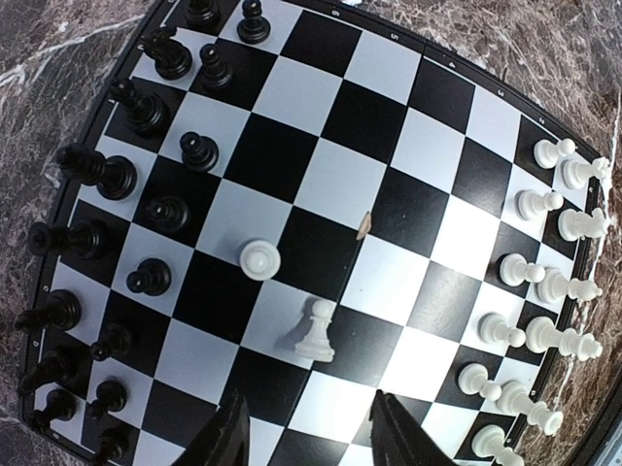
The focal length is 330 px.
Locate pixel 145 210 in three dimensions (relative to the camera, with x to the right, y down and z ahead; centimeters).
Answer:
(-6.7, -1.0, 13.2)

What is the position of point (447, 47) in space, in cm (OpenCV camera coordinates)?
(8.5, -11.0, 16.2)

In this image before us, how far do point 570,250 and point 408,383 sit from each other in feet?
0.392

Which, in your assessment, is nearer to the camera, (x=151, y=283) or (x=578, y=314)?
(x=151, y=283)

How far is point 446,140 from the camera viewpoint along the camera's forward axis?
0.143 meters

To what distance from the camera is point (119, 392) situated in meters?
0.125

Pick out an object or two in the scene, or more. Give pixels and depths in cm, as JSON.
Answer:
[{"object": "small square black-and-white checkerboard", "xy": [408, 126], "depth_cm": 14.2}]

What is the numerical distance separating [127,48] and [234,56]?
5.7cm

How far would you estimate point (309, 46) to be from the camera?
139 mm

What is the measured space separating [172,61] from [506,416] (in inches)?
9.70

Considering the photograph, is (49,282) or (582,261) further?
(582,261)

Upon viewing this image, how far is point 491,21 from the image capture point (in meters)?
0.166

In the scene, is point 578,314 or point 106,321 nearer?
point 106,321

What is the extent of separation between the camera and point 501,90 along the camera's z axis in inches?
5.78

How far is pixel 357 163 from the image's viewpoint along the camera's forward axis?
0.457 feet

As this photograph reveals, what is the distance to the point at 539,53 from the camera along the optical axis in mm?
169

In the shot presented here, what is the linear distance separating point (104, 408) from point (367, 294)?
0.413ft

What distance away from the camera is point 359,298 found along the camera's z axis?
138mm
